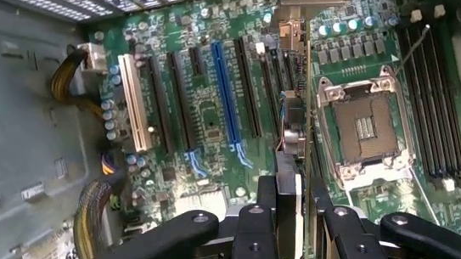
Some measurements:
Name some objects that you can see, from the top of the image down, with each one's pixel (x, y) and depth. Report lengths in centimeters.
- multicolored cable bundle: [60, 81], 23.9 cm
- multicolored cable bundle: [109, 167], 27.2 cm

